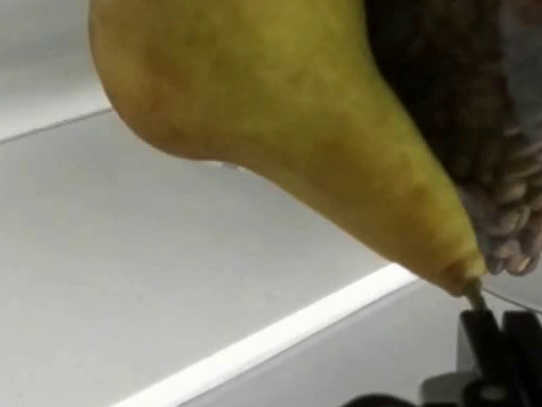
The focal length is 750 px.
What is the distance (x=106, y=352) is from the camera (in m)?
0.216

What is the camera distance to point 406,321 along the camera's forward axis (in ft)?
0.839

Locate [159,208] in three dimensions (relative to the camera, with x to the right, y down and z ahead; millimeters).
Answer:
(-36, 2, 249)

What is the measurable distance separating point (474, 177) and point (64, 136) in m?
0.141

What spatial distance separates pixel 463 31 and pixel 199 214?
11.2 cm

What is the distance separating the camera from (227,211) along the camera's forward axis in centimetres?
25.2

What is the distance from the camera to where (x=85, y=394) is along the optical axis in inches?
8.20

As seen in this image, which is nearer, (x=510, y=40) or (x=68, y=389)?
(x=510, y=40)

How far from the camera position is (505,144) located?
0.567ft

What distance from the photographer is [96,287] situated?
22.8 centimetres

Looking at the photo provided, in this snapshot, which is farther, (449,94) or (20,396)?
(20,396)

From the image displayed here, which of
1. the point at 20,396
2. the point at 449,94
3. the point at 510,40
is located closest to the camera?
the point at 510,40

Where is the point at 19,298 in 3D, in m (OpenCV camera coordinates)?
(-0.071, 0.028, 0.223)

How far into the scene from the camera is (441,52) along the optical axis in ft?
0.587

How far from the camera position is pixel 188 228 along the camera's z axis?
0.246 metres

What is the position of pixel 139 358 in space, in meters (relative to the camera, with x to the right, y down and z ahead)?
(-0.037, 0.045, 0.217)

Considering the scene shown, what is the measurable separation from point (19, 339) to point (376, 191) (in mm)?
114

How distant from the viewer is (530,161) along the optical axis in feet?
0.566

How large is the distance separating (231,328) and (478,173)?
0.089 m

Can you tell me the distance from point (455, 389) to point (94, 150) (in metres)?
0.164

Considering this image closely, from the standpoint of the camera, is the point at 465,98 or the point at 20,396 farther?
the point at 20,396

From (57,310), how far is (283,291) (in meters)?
0.066

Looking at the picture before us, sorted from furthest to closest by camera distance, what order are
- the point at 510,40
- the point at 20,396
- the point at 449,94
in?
the point at 20,396
the point at 449,94
the point at 510,40
